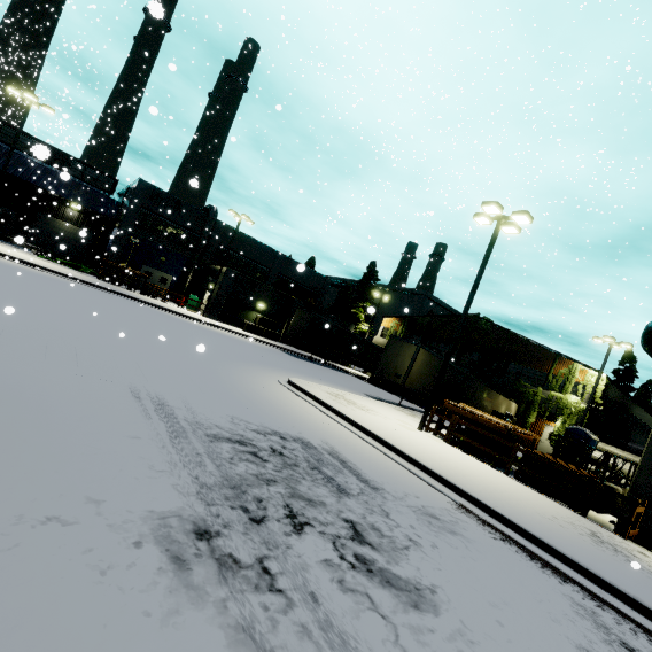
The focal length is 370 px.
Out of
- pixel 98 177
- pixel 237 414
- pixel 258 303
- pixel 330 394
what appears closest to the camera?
pixel 237 414

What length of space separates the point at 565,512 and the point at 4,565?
12741mm

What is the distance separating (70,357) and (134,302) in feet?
62.7

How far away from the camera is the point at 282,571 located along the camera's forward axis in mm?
3834

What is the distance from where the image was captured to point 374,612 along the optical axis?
12.1 ft

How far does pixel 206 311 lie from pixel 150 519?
32.1 metres

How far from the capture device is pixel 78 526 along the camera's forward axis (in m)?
3.44

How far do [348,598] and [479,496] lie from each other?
5.97 m

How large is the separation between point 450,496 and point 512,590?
10.7 ft

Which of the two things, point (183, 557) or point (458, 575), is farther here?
point (458, 575)

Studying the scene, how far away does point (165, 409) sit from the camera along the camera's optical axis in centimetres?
739

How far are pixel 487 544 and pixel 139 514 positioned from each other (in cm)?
603

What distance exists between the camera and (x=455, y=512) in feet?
25.2

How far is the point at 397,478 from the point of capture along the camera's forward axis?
8592mm

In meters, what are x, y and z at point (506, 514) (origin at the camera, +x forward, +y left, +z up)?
(7.88, -4.02, -4.21)

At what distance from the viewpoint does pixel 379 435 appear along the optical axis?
11161mm

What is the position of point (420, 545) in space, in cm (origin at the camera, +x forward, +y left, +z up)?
(555, -148, -343)

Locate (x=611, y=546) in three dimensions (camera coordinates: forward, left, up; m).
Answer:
(8.57, -6.98, -5.42)

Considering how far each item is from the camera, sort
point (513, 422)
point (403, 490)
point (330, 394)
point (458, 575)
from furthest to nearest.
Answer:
point (513, 422) > point (330, 394) > point (403, 490) > point (458, 575)

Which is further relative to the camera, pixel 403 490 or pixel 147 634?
pixel 403 490

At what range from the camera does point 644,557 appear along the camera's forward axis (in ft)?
28.9

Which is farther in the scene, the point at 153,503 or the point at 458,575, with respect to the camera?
the point at 458,575

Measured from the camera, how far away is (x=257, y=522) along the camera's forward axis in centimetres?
457
